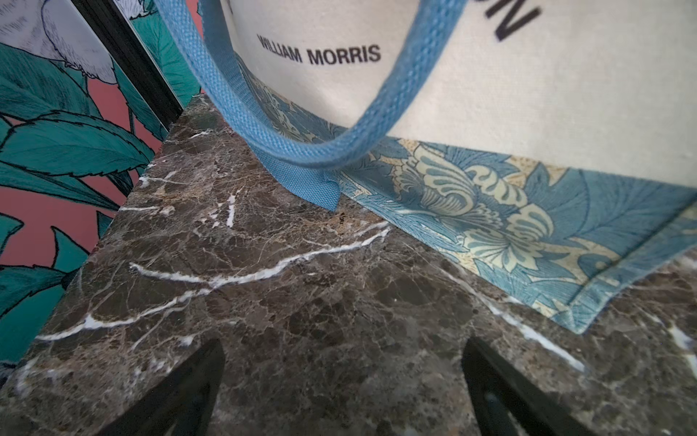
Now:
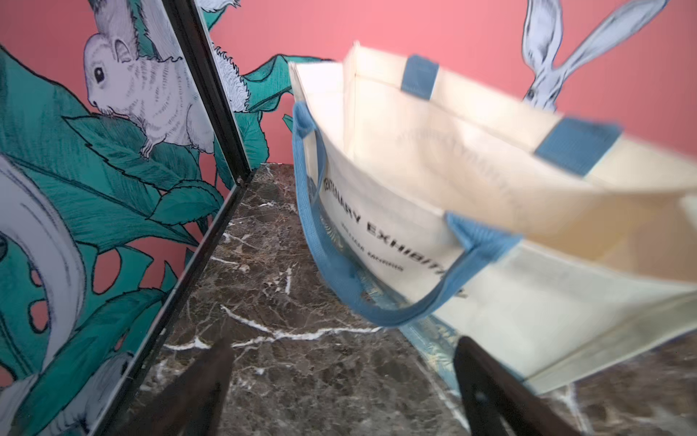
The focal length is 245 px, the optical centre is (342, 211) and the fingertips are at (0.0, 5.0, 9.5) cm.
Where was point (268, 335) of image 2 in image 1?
[200, 286]
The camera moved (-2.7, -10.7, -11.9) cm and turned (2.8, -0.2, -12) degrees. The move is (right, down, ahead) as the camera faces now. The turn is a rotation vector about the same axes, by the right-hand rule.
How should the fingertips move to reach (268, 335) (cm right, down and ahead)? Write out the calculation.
In image 1: (200, 286)
Lens distortion: small
With the camera's turn undone = (200, 286) rotated by (-2.8, 0.2, 12) degrees = (185, 267)
Parallax in x = 185 - 268 = -83 px
Pixels from centre = 185 - 342 = -157 px
Depth = (focal length · move right - pixels from centre · move ahead) / parallax = (245 · (-2.7) - (-157) · (-11.9)) / (-83) = (-661.5 - 1868.3) / (-83) = -2529.8 / (-83) = 30.5 cm
Right of the camera ≈ -9.3 cm
Down from the camera ≈ 14.5 cm
From the fingertips = (right, down, depth) - fingertips = (-9.3, 14.5, 30.5) - (0.0, 5.0, 9.5) = (-9.3, 9.5, 21.0) cm
Between the fingers? no
